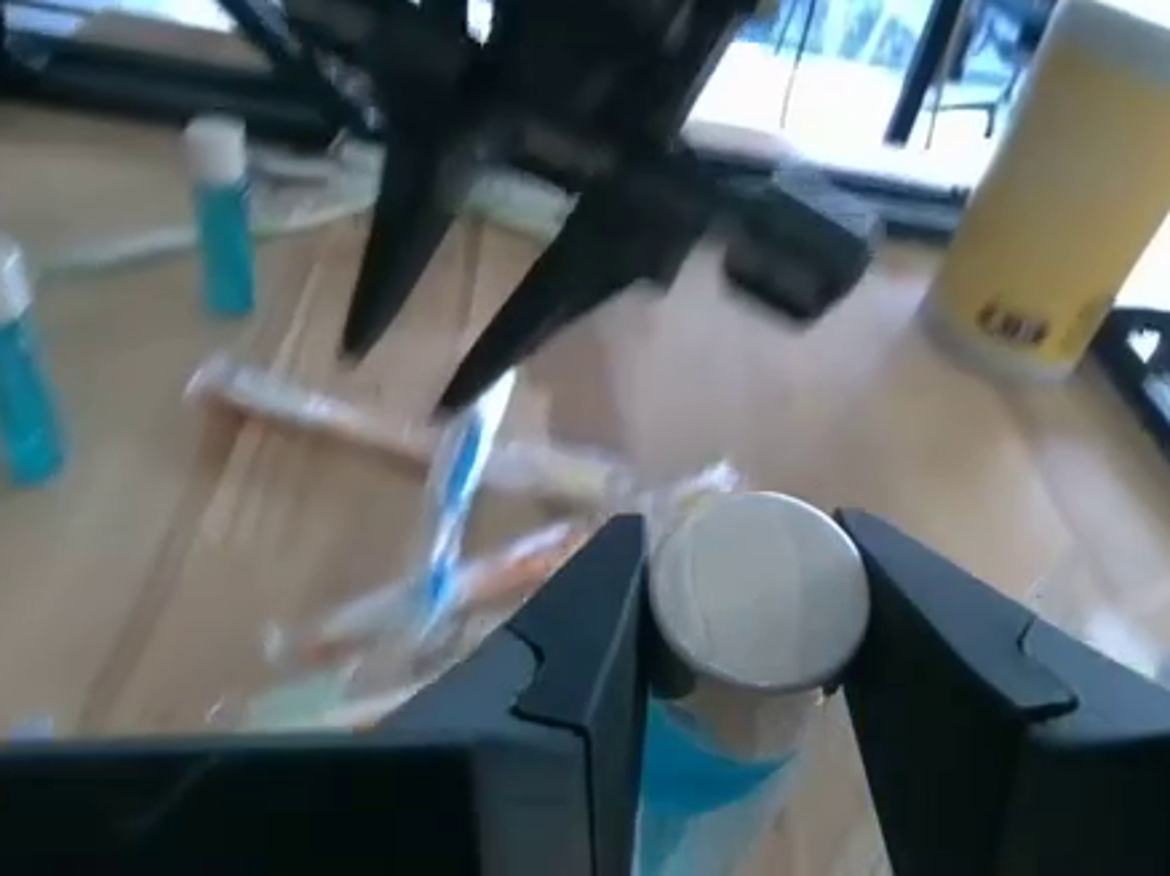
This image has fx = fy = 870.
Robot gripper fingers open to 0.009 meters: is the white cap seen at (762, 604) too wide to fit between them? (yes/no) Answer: Yes
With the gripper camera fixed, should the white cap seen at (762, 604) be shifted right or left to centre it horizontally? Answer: left
